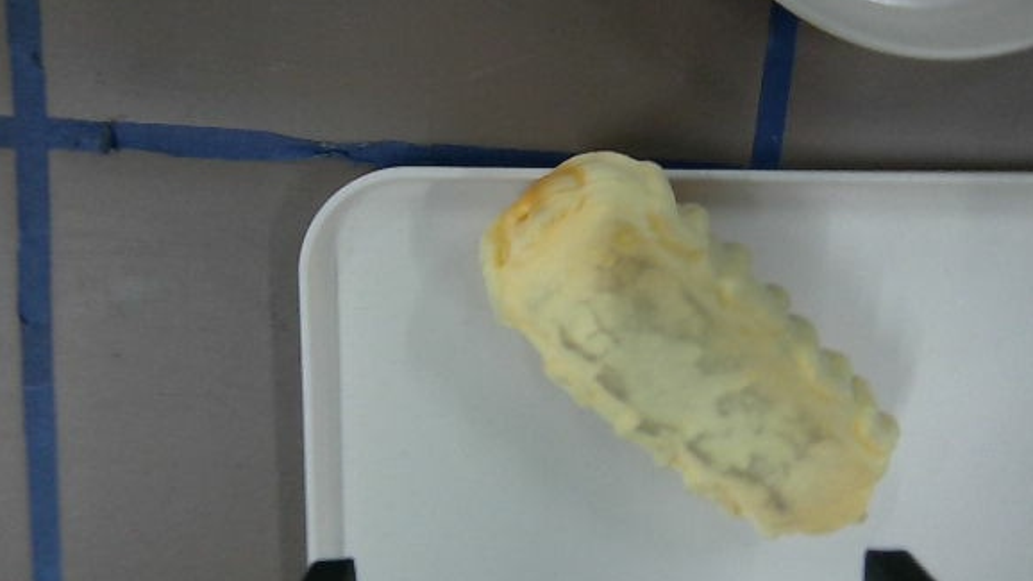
- Tell me if the bread is wider than 16 centimetres. Answer yes or no.
- No.
- Report the longest visible dimension of the bread. (Unit: centimeters)
- 15.2 centimetres.
- depth from camera for the bread
(Unit: centimeters)
- 24.0 centimetres.
